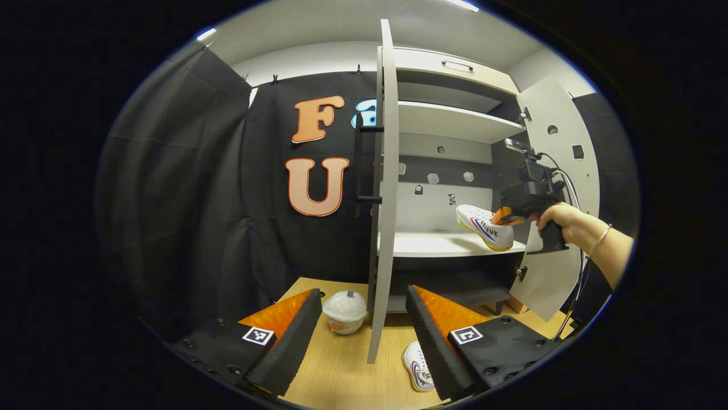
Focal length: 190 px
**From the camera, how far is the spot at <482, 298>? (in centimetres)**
41 centimetres

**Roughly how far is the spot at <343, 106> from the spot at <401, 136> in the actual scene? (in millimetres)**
405 millimetres

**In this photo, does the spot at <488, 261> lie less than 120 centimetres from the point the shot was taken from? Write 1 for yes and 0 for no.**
1

